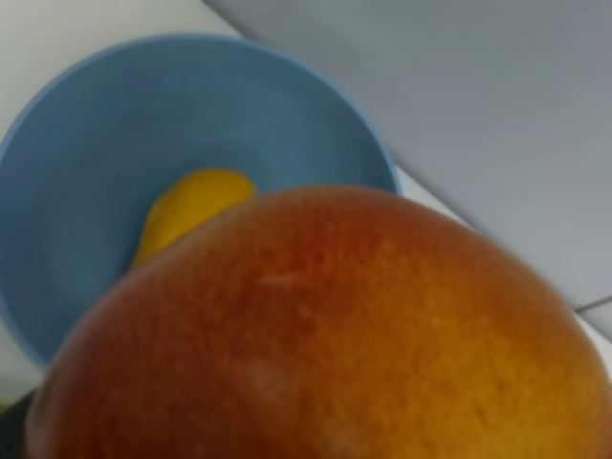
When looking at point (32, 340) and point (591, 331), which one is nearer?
point (32, 340)

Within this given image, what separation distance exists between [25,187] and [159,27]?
0.20 meters

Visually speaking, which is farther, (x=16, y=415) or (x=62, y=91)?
(x=62, y=91)

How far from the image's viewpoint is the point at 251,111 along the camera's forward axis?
1.108 ft

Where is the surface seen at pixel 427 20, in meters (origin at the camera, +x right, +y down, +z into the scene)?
(0.062, -0.106, 0.289)

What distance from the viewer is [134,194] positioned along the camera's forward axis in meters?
0.34

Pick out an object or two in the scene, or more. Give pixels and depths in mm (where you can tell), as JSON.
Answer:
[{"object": "apple", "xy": [324, 335]}, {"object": "bowl", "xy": [114, 123], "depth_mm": 320}]

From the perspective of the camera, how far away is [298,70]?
0.993 ft

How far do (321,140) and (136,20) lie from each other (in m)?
0.19

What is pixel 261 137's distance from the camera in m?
0.34

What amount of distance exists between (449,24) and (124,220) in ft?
0.67

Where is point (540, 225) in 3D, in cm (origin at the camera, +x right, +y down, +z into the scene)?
(14.3, -0.5, 35.0)

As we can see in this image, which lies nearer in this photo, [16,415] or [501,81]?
[16,415]

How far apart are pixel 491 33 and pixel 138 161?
0.20m

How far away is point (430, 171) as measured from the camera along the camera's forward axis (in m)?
0.38

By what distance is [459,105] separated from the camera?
12.52 inches

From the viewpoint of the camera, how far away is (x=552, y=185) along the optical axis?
320 mm

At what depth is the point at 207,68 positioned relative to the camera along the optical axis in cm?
32.5
